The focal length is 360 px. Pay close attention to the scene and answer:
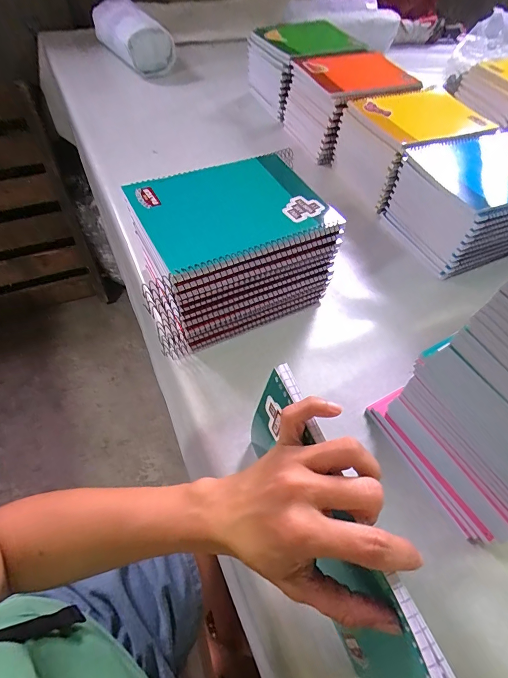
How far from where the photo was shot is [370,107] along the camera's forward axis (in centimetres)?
58.9

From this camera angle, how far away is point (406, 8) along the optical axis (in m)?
1.055

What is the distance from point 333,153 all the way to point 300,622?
0.686 m

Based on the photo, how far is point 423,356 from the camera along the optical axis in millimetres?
304

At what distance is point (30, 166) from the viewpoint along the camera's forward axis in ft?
3.853

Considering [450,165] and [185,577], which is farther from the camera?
[450,165]

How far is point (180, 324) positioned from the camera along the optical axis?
386 millimetres

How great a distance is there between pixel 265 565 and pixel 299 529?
40 millimetres

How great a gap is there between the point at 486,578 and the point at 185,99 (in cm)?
88.4

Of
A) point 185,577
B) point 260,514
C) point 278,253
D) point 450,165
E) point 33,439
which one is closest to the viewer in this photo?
point 260,514

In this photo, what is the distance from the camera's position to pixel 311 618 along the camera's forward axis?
289 millimetres

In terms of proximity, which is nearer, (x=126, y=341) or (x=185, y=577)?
(x=185, y=577)

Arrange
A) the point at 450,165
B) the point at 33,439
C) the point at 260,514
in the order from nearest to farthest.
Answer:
1. the point at 260,514
2. the point at 450,165
3. the point at 33,439

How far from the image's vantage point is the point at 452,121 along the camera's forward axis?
1.912 feet

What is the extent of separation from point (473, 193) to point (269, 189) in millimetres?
319

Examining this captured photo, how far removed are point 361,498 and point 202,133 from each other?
862mm

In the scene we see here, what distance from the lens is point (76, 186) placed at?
120.9 centimetres

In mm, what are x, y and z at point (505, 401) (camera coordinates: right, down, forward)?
(187, 46, 268)

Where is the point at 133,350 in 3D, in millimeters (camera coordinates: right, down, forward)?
(-445, 41, 1332)

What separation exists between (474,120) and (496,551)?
0.613 metres

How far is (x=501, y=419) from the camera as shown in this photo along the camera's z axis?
0.904 feet

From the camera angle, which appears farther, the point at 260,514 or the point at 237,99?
the point at 237,99

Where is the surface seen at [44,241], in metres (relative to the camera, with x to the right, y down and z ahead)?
(-0.733, -0.341, 1.265)
